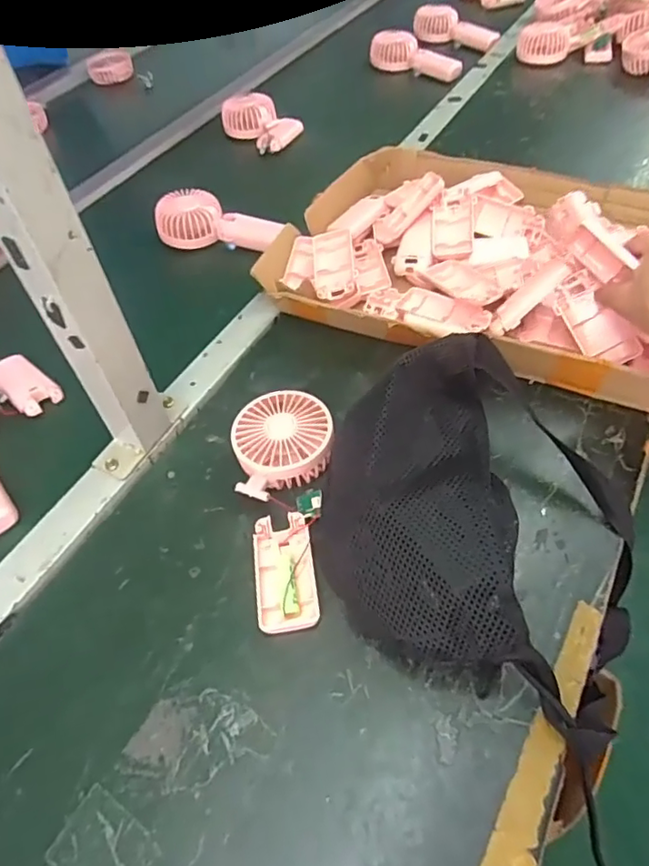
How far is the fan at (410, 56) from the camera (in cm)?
105.1
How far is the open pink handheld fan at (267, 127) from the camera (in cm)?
93.6
